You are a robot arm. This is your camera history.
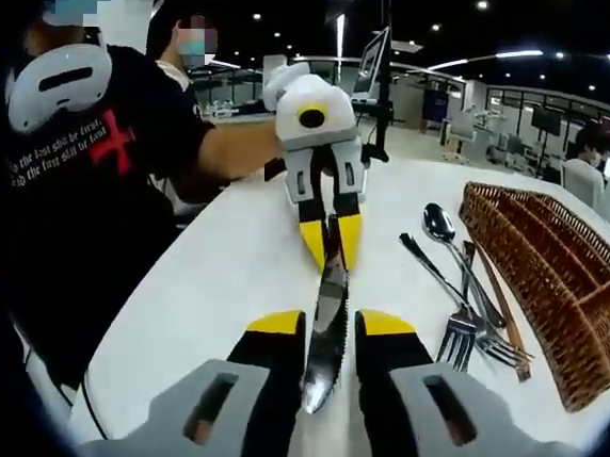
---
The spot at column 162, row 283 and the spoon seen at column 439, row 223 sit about 327 mm from each other.
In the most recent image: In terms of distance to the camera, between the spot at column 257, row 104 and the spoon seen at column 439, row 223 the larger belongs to the spot at column 257, row 104.
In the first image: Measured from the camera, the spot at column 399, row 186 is 393 mm away.
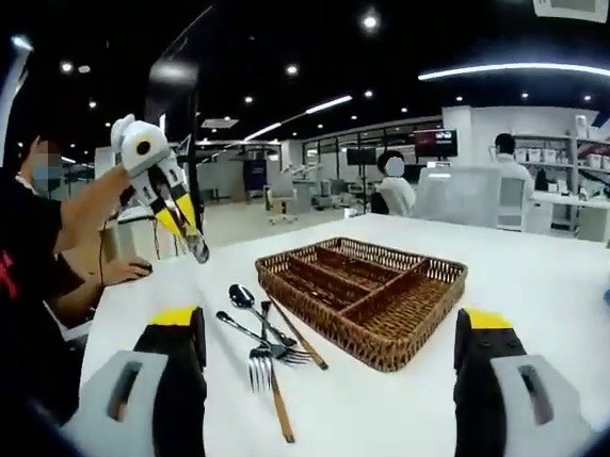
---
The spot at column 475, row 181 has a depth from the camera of 781 mm.
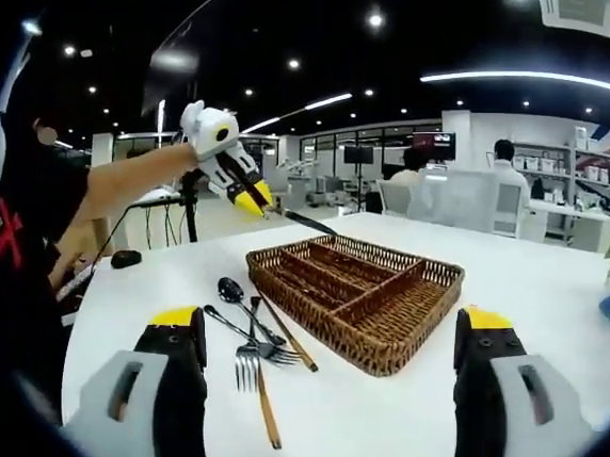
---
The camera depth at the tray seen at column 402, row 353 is 194 mm.
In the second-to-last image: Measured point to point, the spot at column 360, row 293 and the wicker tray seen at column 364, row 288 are 12 mm apart.
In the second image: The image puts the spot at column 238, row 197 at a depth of 5873 mm.
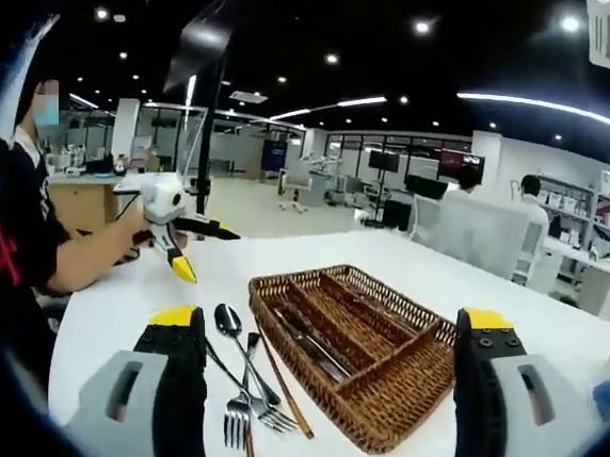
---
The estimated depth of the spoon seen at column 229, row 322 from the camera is 327 mm.
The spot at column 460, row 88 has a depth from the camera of 2578 mm.
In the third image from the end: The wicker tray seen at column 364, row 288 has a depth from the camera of 331 mm.
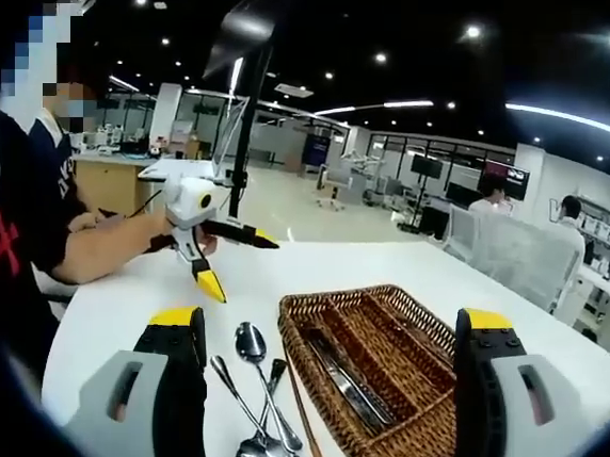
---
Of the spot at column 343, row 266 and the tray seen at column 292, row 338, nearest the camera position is the tray seen at column 292, row 338.
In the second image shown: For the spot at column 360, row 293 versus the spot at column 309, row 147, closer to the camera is the spot at column 360, row 293.
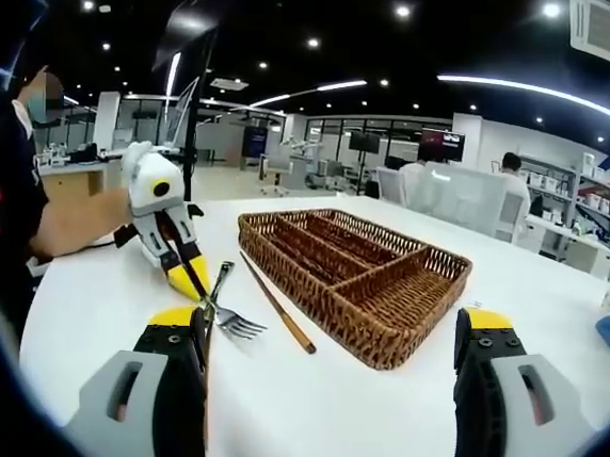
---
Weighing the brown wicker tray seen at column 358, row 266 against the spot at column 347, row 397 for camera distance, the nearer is the spot at column 347, row 397.
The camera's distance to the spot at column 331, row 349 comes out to 208 mm.
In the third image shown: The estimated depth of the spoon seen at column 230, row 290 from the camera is 373 mm.
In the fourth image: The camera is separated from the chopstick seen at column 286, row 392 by 231 mm.
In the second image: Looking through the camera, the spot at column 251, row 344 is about 288 mm away.
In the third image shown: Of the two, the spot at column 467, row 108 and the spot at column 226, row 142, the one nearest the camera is the spot at column 226, row 142.
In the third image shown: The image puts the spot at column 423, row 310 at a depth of 300 mm.
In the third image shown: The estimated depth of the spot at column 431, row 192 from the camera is 972 mm.
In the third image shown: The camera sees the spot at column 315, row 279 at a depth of 399 mm.
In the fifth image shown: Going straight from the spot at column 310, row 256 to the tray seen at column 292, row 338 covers 348 mm.
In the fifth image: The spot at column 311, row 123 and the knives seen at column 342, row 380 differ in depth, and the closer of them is the knives seen at column 342, row 380.
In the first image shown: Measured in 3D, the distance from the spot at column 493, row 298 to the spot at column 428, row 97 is 6129 mm.
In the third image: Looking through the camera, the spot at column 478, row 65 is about 1920 mm away.
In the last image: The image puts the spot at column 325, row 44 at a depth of 2833 mm.
